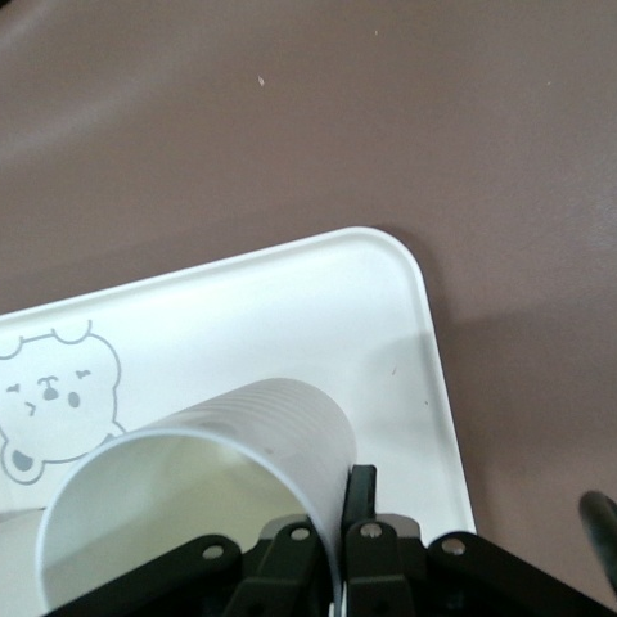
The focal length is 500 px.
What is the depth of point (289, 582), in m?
0.093
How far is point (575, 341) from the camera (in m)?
0.239
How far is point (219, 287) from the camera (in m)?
0.272
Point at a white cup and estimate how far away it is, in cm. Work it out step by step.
Location: (261, 453)
Opposite edges: (57, 494), (343, 494)
Apparent size = 343 - 57 = 286 px
True size: about 7.5 cm
Depth = focal length * true size / apparent size = 500 * 7.5 / 286 = 13.1 cm
